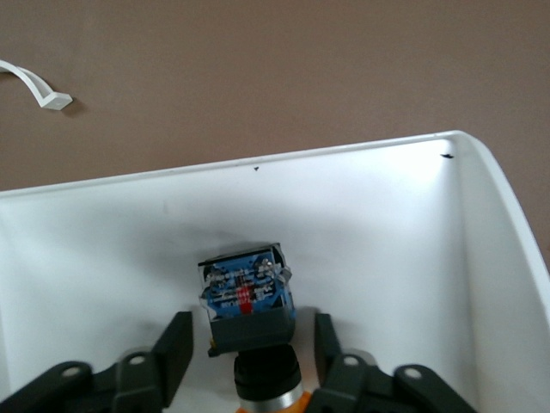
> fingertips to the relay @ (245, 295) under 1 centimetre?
No.
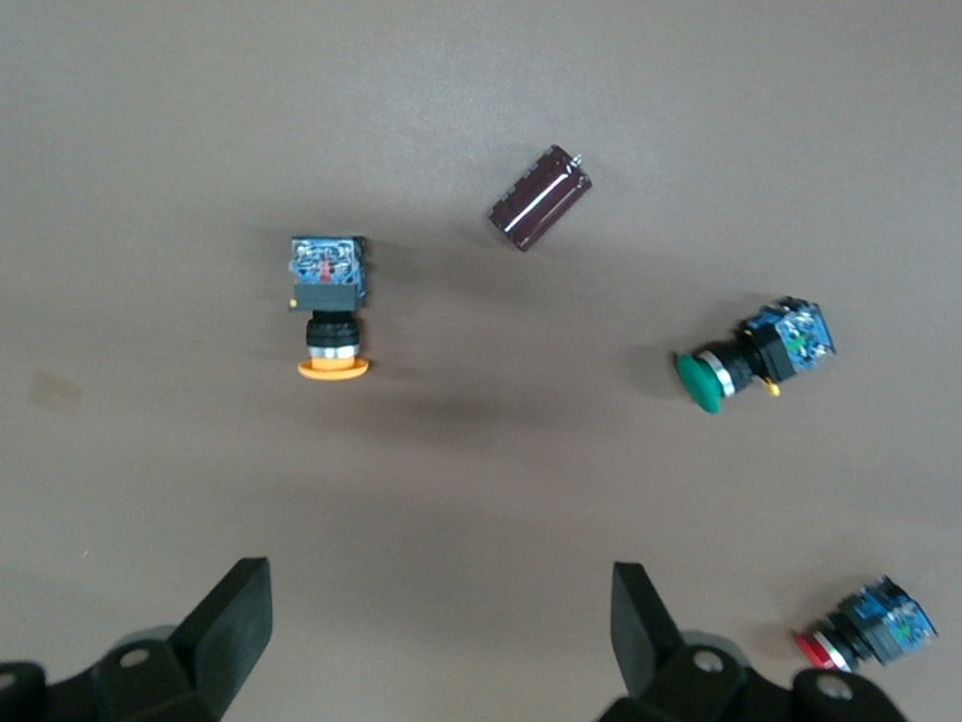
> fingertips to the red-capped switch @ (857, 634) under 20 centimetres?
No.
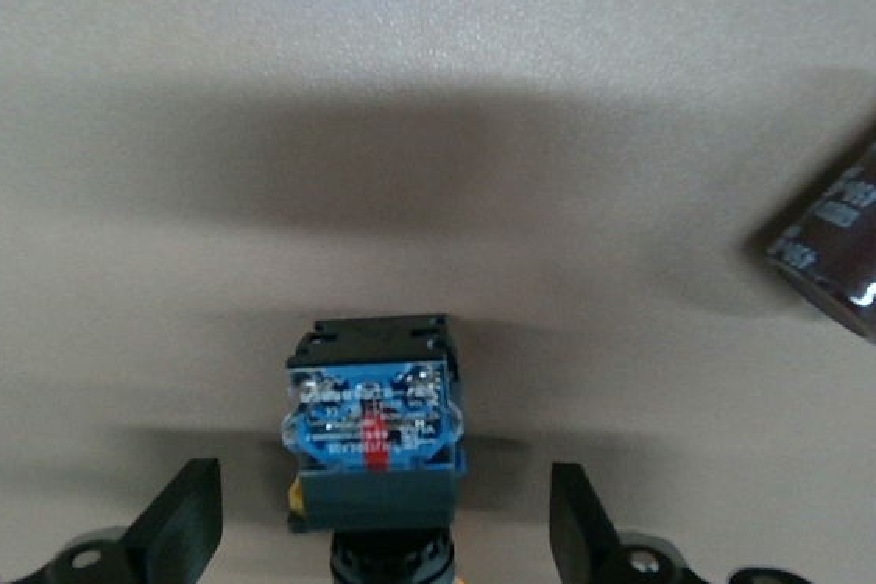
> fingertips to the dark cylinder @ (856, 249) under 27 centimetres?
Yes.
